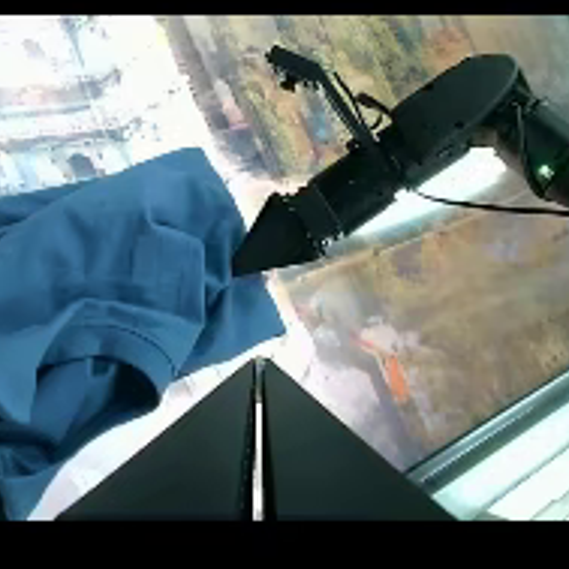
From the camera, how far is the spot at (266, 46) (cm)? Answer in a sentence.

I'd estimate 70.5 cm.

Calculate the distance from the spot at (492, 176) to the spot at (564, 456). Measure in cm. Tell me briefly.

roughly 31.6 cm

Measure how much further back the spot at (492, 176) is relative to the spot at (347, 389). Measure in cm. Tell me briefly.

Around 18.3 cm deeper.

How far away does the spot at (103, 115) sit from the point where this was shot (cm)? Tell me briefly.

Somewhere near 58.9 cm.

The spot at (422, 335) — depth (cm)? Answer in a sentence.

Its depth is about 71.5 cm.

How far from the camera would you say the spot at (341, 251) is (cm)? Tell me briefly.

Roughly 68.8 cm.

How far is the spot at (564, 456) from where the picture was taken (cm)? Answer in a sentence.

It's roughly 77.8 cm from the lens.

